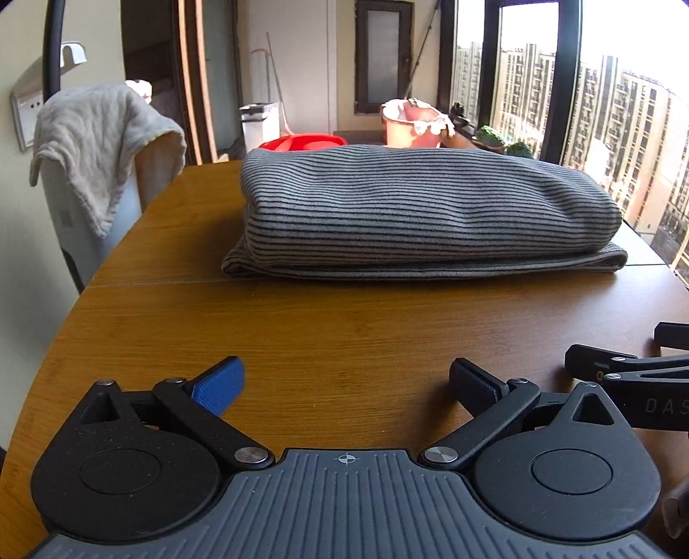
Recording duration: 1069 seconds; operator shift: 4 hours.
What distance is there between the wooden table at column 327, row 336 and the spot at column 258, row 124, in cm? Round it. 185 centimeters
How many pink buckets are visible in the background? One.
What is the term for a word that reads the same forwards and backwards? Such a word is called a palindrome.
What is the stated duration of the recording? 1069 seconds.
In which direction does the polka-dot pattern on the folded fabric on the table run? The fabric is striped, not polka-dotted.
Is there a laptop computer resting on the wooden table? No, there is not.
